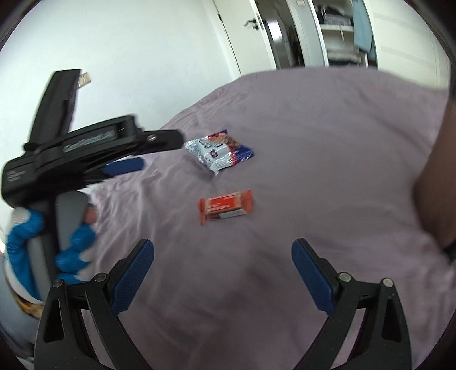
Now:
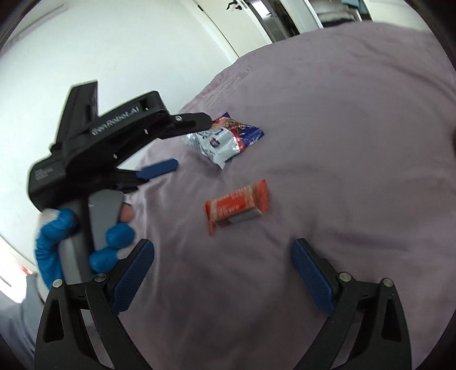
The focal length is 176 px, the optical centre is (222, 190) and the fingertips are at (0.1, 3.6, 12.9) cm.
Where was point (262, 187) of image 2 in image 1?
[247, 195]
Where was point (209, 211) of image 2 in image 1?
[203, 206]
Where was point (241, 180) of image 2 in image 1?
[231, 188]
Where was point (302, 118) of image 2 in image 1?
[288, 149]
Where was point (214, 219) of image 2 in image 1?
[207, 213]
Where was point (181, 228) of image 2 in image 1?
[175, 217]
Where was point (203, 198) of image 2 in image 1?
[197, 196]
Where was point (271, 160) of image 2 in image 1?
[257, 177]
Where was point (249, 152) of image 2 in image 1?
[240, 167]
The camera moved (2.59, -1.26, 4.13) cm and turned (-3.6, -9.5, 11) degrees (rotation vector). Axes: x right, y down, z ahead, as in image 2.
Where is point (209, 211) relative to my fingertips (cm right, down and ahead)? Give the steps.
Same point in image 1: (203, 206)
Lens distortion: small
Corrected for the turn = (203, 206) rotated by (3.6, 9.5, -11) degrees = (234, 195)
Disparity in x = 234 - 209 = 25 px
Pixels from centre = 234 - 222 = 12 px
Depth = (focal length * move right - pixels from centre * move ahead) / disparity = (176 * 2.59 - 12 * 4.13) / 25 = (455.84 - 49.56) / 25 = 406.28 / 25 = 16.3 cm
Right of the camera = (x - centre x) * depth / focal length = (209 - 222) * 16.3 / 176 = -1.2 cm
Down from the camera = (y - centre y) * depth / focal length = (211 - 190) * 16.3 / 176 = 1.9 cm
From the fingertips = (right, down, depth) - fingertips = (-1.2, 1.9, 16.3) - (0.1, 3.6, 12.9) = (-1.3, -1.7, 3.4) cm
Would the fingertips close on that exact spot? no
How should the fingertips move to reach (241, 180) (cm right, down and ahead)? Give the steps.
Same point in image 1: (231, 188)
Lens distortion: small
Corrected for the turn = (231, 188) rotated by (3.6, 9.5, -11) degrees = (259, 172)
Disparity in x = 259 - 241 = 18 px
Pixels from centre = 259 - 222 = 37 px
Depth = (focal length * move right - pixels from centre * move ahead) / disparity = (176 * 2.59 - 37 * 4.13) / 18 = (455.84 - 152.81) / 18 = 303.03 / 18 = 16.8 cm
Right of the camera = (x - centre x) * depth / focal length = (241 - 222) * 16.8 / 176 = 1.8 cm
Down from the camera = (y - centre y) * depth / focal length = (180 - 190) * 16.8 / 176 = -1.0 cm
From the fingertips = (right, down, depth) - fingertips = (1.8, -1.0, 16.8) - (0.1, 3.6, 12.9) = (1.7, -4.6, 3.9) cm
Would the fingertips close on that exact spot? no
